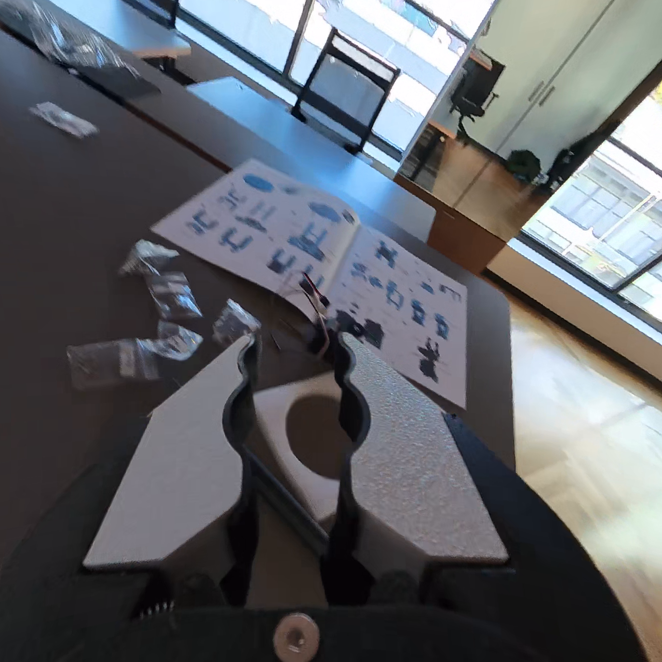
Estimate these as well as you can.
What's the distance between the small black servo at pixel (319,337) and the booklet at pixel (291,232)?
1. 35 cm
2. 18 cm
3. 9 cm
2
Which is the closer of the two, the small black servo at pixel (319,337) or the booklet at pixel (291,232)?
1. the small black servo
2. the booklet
1
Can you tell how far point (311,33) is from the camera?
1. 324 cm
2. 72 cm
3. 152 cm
1
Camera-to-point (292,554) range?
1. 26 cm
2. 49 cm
1
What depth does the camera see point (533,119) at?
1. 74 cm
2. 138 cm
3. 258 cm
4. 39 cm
3
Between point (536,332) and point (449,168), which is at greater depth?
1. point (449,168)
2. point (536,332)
2
